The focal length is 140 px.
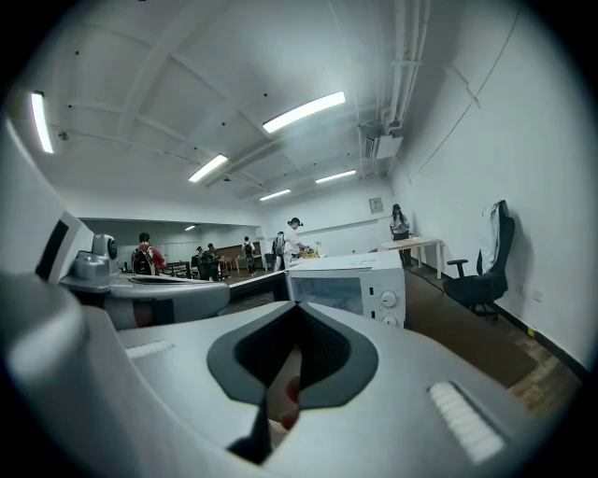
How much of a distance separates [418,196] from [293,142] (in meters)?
3.082

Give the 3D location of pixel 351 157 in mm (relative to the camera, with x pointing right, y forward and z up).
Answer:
(1595, 3845, 2374)

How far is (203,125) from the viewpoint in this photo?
6.985ft

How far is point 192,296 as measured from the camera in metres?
0.115

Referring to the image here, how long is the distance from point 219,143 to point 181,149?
3.232 feet

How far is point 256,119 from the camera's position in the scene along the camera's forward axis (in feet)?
7.584

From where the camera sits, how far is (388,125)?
188.4 cm

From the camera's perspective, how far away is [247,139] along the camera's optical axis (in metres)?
2.853

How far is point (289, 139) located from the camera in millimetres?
2931

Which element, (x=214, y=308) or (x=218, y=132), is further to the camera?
(x=218, y=132)

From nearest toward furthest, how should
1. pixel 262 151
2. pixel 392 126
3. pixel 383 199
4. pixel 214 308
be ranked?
pixel 214 308
pixel 392 126
pixel 262 151
pixel 383 199

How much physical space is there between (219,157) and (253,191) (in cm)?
308.1

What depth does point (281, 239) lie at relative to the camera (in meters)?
3.075

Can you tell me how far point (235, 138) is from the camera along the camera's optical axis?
9.012ft

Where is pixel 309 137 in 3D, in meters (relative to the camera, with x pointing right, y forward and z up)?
(0.228, 2.742, 2.143)

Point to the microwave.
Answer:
(349,286)

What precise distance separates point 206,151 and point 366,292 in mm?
4239

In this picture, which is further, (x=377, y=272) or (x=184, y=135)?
(x=184, y=135)
